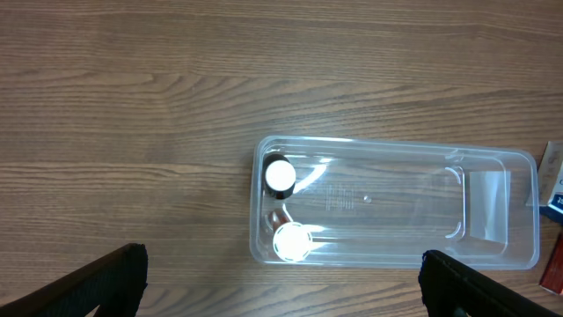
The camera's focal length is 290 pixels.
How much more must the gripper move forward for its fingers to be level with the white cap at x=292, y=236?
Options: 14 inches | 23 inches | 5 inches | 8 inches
5 inches
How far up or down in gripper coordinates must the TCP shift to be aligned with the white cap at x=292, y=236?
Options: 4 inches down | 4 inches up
4 inches down
